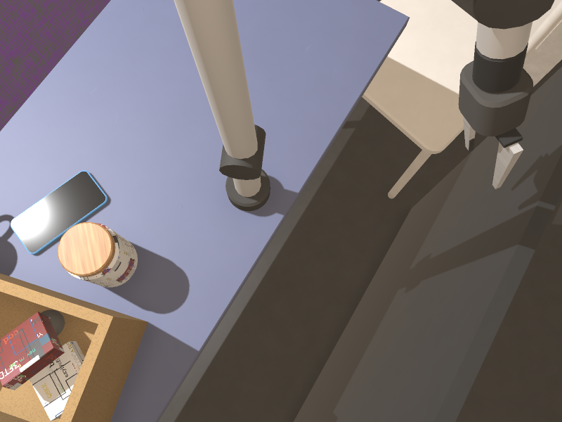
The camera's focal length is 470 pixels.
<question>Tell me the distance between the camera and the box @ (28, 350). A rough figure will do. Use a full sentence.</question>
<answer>The camera depth at the box @ (28, 350) is 25 in.</answer>
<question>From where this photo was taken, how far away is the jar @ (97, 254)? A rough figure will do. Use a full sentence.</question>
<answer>The camera depth at the jar @ (97, 254) is 26 in.</answer>
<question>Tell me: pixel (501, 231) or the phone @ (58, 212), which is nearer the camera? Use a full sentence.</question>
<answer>Of pixel (501, 231) and the phone @ (58, 212), nearest the camera position is pixel (501, 231).</answer>
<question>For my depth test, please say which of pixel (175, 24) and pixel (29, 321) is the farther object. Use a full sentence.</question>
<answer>Out of pixel (175, 24) and pixel (29, 321), the one further from the camera is pixel (175, 24).</answer>
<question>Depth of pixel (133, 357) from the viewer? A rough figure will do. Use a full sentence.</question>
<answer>Pixel (133, 357) lies at roughly 29 in from the camera.</answer>
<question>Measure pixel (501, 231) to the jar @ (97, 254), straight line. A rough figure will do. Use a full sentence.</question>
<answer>Going straight from pixel (501, 231) to the jar @ (97, 254) covers 22 in.</answer>
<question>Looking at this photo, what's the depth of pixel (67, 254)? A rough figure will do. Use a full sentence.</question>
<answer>The z-distance from the camera to pixel (67, 254) is 25 in.</answer>
